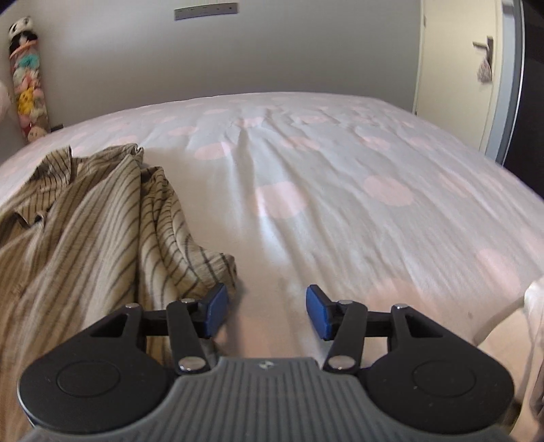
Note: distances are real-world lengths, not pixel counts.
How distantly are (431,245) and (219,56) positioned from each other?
70.10 inches

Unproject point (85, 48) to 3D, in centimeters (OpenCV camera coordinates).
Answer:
(-133.3, -133.5, 114.6)

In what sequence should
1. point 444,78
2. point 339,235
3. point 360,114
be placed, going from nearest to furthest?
point 339,235
point 360,114
point 444,78

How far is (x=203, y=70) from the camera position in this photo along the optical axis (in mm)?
1478

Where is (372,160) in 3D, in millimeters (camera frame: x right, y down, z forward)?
(173, -112, 381)

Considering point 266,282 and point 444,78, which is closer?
point 266,282

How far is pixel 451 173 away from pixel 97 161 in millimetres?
632

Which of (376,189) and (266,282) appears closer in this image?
(266,282)

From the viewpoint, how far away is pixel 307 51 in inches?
58.32

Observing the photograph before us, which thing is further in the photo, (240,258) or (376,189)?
(376,189)

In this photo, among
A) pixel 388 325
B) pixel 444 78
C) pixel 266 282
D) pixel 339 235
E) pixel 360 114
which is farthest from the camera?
pixel 444 78

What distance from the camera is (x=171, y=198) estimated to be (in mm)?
285

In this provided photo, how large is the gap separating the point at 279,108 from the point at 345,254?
596mm

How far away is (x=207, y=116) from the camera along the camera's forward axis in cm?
62.6

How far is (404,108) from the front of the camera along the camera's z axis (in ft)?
5.906

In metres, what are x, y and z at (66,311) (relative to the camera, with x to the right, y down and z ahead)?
(-0.170, 0.070, 0.158)

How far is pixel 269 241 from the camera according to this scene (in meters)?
0.231

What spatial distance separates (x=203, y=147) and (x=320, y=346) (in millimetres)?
387

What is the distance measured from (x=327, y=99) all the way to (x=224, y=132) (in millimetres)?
559

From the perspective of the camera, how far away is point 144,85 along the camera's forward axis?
4.757ft

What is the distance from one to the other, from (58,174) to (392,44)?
88.52 inches

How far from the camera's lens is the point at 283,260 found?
0.694ft

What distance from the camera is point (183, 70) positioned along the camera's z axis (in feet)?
4.761
